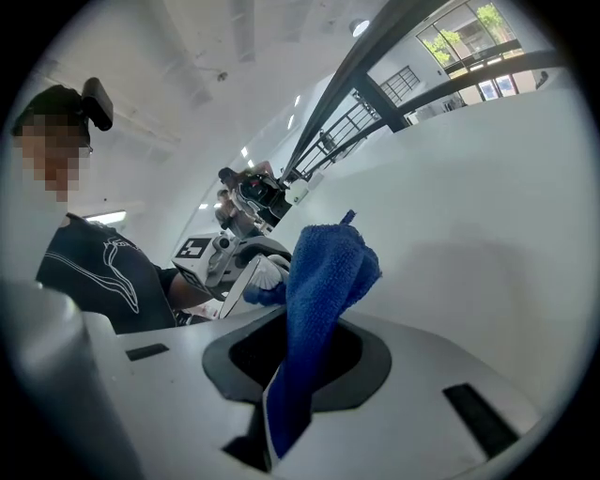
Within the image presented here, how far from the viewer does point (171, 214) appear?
2.841 metres

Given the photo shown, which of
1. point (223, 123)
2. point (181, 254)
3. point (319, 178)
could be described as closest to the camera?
point (181, 254)

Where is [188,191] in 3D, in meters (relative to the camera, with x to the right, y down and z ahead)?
(-2.769, -1.205, 2.891)

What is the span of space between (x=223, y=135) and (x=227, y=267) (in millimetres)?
4044

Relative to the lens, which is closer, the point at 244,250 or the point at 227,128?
the point at 244,250

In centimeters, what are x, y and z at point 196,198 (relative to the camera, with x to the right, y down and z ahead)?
(-264.6, -105.4, 310.2)

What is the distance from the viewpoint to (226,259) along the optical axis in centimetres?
21.8

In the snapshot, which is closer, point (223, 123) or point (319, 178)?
point (319, 178)

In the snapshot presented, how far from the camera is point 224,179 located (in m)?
1.505

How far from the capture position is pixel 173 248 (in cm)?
313.0

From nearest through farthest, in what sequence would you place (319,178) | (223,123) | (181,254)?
1. (181,254)
2. (319,178)
3. (223,123)

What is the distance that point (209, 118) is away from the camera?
7.779ft

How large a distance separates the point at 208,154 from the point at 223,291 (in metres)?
3.966

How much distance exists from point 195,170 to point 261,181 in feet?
9.035

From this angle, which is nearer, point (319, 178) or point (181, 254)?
point (181, 254)

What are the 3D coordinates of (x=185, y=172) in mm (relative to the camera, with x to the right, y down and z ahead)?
(-2723, -1600, 2648)

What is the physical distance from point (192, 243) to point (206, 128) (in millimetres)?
3983

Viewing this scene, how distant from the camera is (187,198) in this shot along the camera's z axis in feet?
9.688

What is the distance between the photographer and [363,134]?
52.6 cm

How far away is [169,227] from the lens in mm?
2913

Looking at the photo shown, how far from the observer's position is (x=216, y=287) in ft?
0.630

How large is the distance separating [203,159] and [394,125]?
391.7cm

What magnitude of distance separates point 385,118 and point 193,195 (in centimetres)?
406.5
